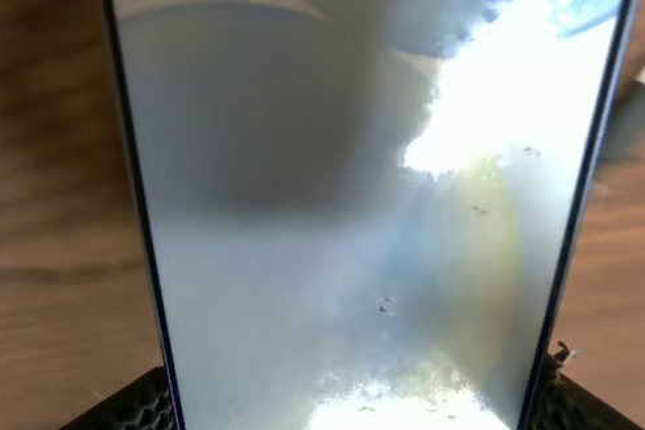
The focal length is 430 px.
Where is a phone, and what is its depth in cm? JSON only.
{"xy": [364, 133], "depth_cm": 6.6}
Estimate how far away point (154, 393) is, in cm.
8.2
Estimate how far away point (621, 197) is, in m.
0.136
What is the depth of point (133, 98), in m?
0.064
